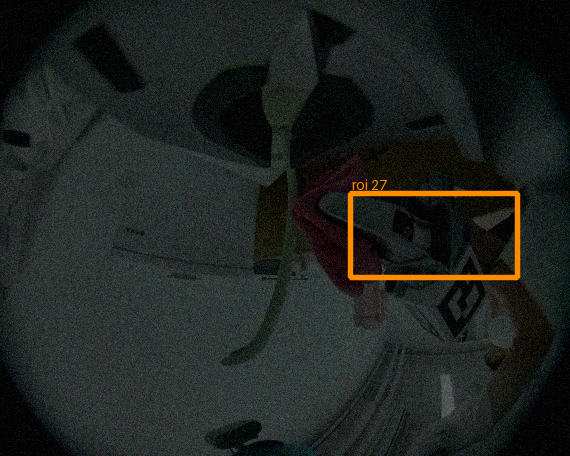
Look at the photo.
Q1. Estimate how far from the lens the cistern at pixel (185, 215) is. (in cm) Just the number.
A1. 28.8

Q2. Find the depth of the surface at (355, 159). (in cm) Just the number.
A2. 12.2

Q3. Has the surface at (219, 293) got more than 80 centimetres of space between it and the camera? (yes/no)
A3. No.

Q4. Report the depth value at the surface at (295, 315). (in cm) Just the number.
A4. 73.6

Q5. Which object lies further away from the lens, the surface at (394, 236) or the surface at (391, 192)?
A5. surface at (391, 192)

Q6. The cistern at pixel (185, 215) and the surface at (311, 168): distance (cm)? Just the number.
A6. 42.5

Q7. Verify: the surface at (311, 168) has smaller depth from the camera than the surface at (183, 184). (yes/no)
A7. No.

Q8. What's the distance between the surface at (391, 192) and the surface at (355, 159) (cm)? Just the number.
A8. 21.2

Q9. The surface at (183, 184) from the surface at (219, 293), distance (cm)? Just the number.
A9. 42.9

